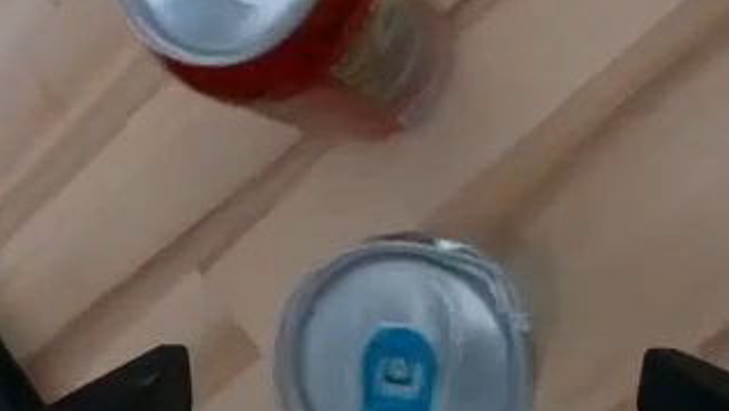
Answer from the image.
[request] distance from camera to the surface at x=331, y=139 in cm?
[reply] About 28.8 cm.
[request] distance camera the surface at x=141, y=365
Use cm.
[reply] I'd say 9.6 cm.
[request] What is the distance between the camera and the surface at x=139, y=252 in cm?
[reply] The camera is 31.0 cm from the surface at x=139, y=252.
